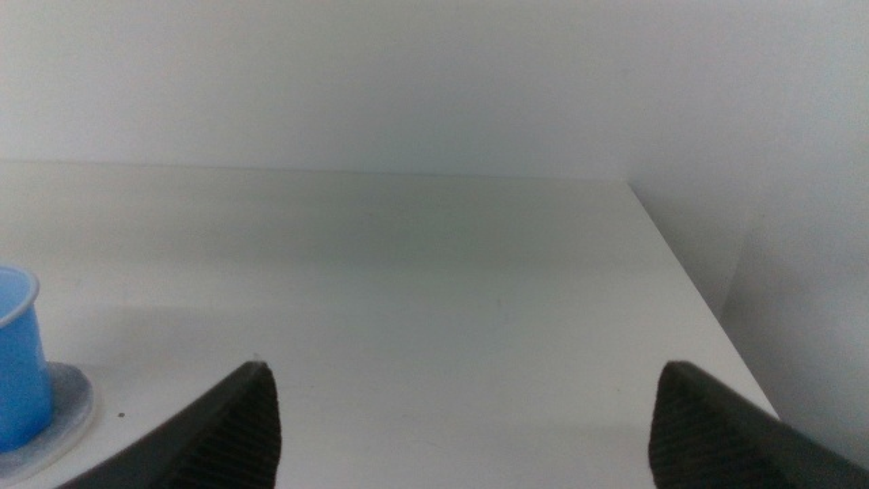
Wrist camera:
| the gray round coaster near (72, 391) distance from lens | 0.338 meters |
